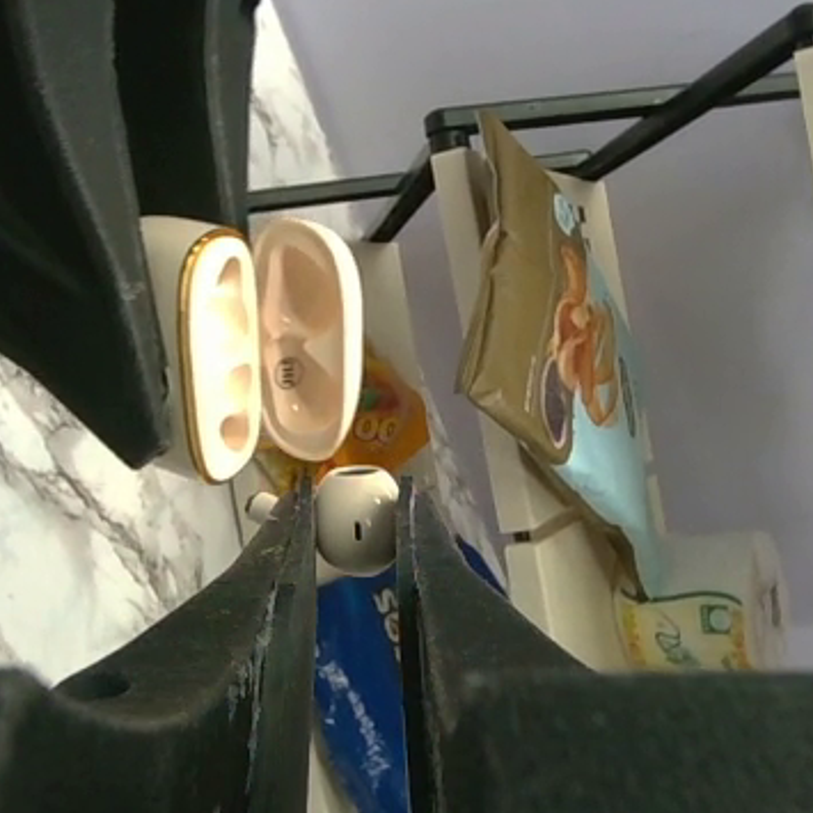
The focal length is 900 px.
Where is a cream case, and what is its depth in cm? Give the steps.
Location: (264, 317)
Edges: (168, 351), (362, 336)
Size in pixels = √((362 - 168)² + (351 - 336)²) = 195 px
True size ≈ 3.9 cm
Distance = focal length · true size / size in pixels = 900 · 3.9 / 195 = 18.0 cm
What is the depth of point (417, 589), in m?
0.095
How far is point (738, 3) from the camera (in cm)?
64.0
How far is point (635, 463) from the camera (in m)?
0.554
